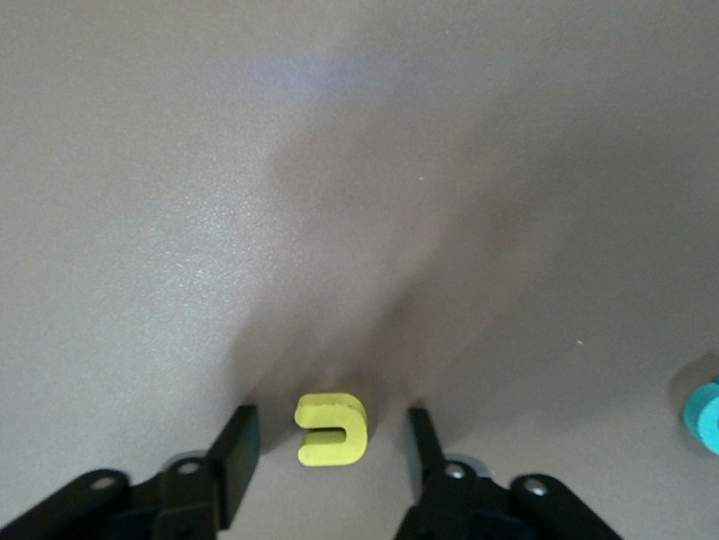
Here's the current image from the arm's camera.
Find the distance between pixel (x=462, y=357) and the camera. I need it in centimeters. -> About 15.0 centimeters
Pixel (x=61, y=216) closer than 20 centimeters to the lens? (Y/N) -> Y
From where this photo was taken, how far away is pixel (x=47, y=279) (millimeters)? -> About 149 millimeters
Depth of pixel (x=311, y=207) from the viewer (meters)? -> About 0.142 meters
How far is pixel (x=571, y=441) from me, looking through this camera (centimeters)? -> About 15.5 centimeters
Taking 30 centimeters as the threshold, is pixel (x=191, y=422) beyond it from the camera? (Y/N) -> N
